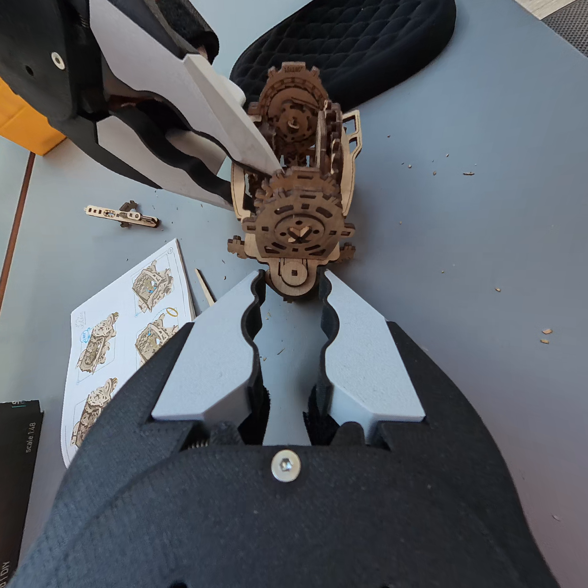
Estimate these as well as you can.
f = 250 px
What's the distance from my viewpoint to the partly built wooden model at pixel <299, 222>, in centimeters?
Around 11.3 centimeters
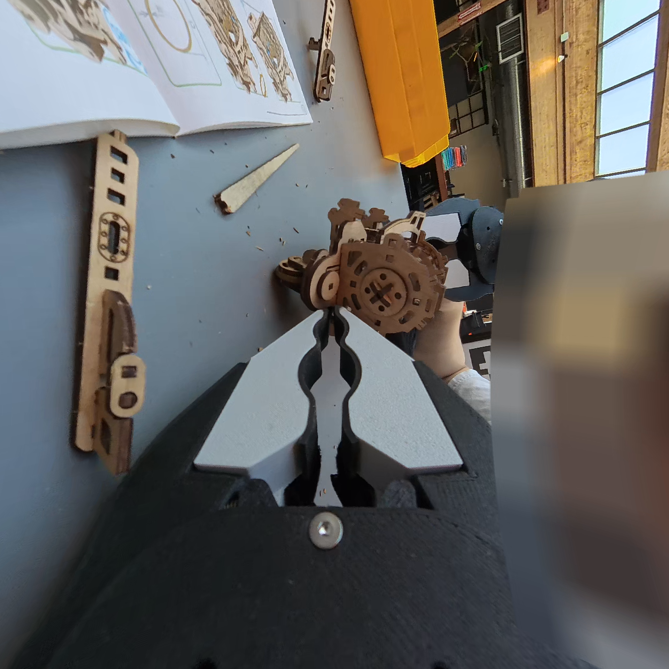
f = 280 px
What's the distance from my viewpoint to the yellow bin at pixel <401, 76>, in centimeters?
Around 40.1 centimeters
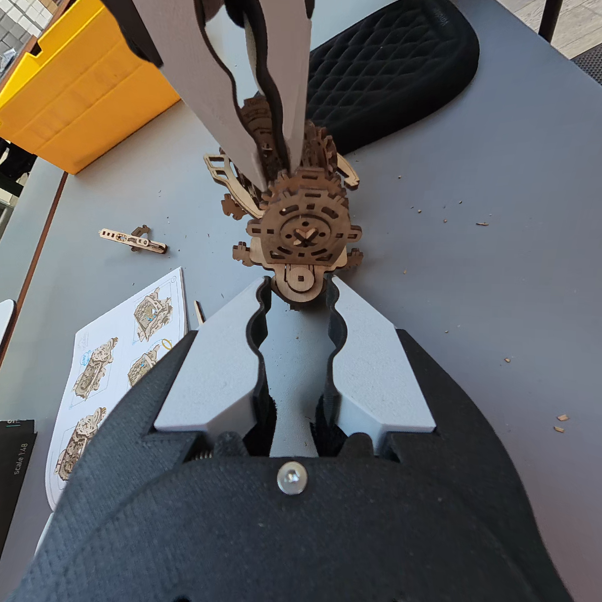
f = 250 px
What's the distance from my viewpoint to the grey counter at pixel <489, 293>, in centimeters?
Around 12.6 centimeters
